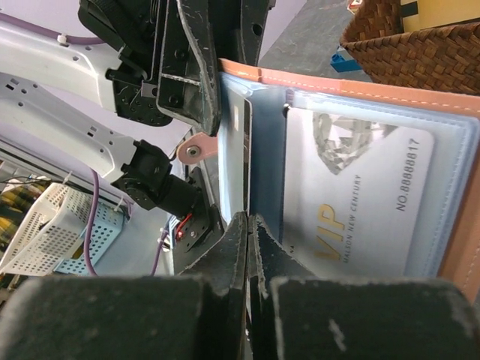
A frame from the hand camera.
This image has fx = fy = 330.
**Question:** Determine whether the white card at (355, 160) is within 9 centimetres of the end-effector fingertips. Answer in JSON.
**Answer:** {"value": true}

